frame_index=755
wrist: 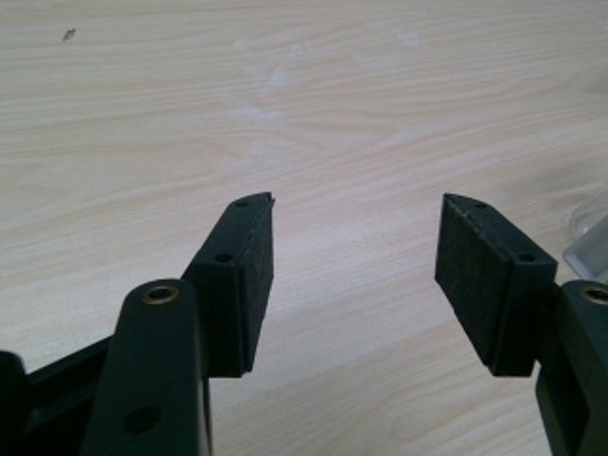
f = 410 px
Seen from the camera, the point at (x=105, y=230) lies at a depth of 8.3 in.
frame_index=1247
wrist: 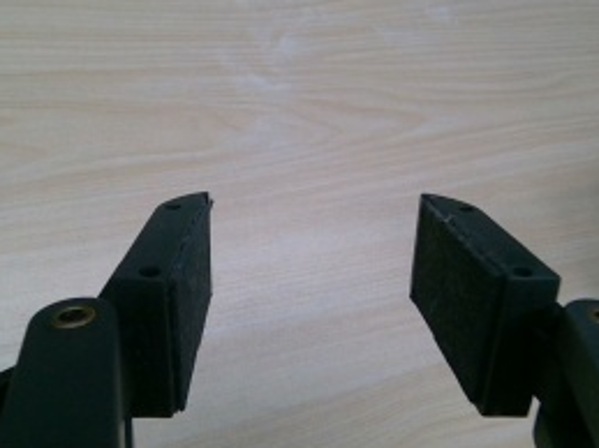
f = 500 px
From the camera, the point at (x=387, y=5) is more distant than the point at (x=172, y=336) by 10.9 in.
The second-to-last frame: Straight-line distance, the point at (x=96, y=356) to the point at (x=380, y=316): 5.8 in.
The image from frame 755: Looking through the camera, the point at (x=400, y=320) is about 7.8 in away.
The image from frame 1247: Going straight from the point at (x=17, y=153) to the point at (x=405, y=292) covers 6.9 in.
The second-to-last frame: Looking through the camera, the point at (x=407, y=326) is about 7.8 in away.
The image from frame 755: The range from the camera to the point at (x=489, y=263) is 3.3 in.
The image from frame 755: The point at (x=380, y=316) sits 7.8 in from the camera.
